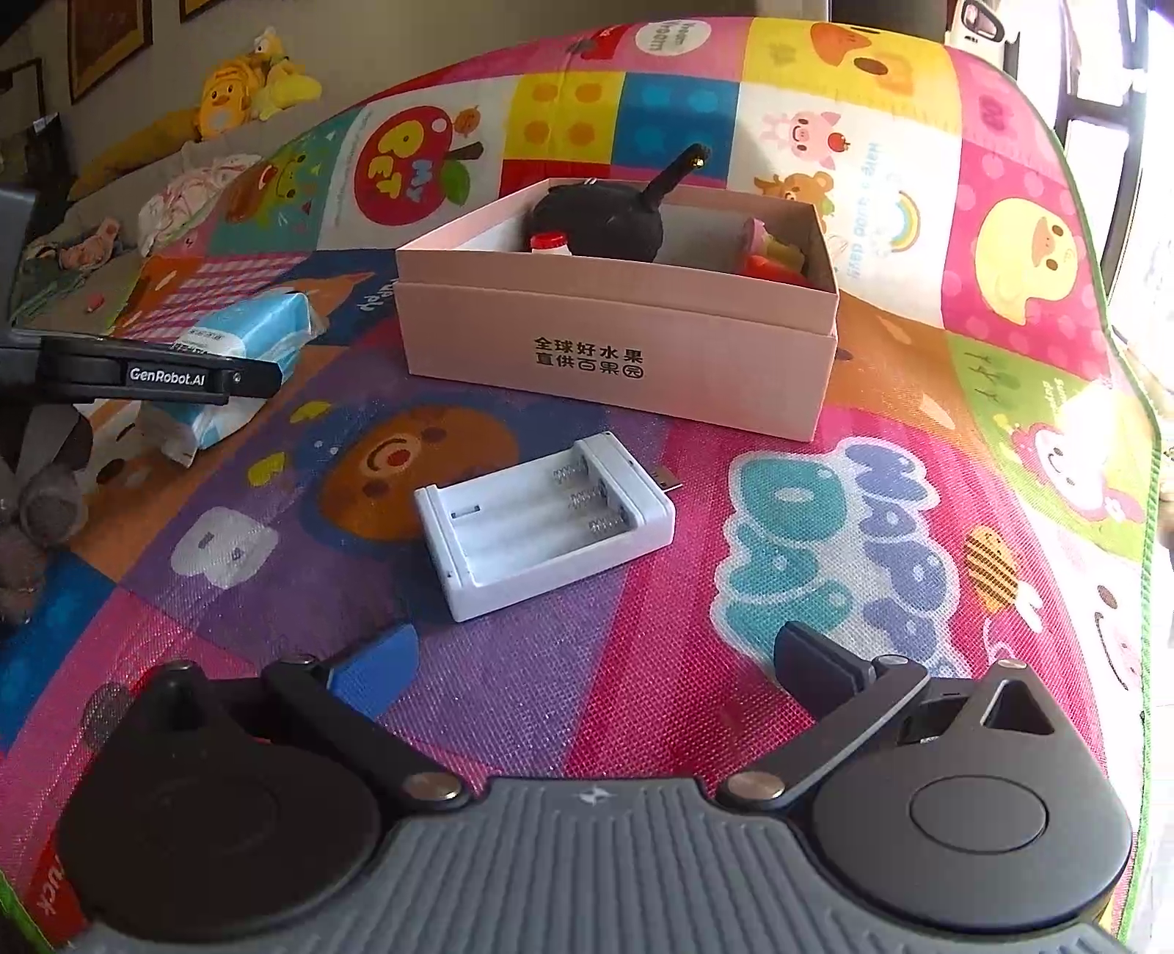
How far is the colourful cartoon play mat @ (x=844, y=529) from me, looking through this camera?
a: 141.5 cm
b: 18.4 cm
c: 36.4 cm
d: 71.8 cm
b
The white battery charger @ (x=544, y=522) length?
a: 3.4 cm
b: 16.5 cm
c: 7.5 cm
c
